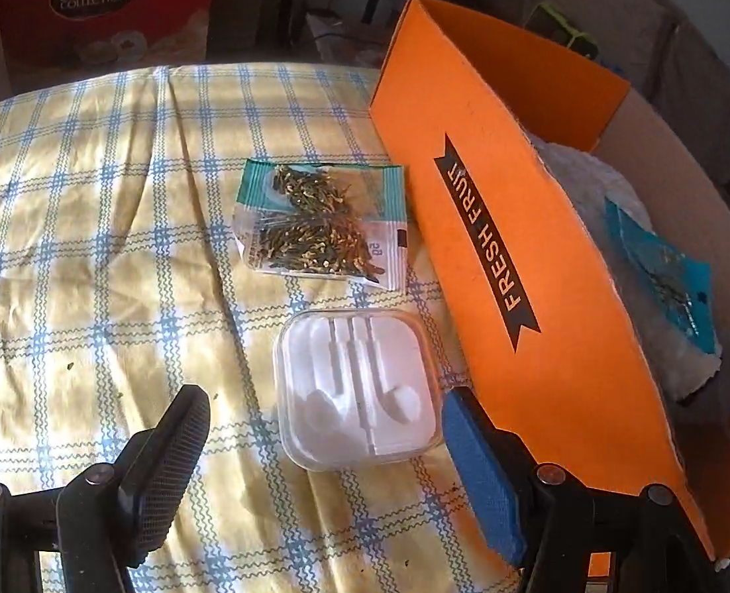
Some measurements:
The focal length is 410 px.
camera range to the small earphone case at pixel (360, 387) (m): 0.15
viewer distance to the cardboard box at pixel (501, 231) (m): 0.15
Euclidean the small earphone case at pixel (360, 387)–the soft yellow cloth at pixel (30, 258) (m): 0.16
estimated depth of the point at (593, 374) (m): 0.11
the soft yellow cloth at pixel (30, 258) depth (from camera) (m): 0.14
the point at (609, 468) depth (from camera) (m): 0.10
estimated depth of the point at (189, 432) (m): 0.10
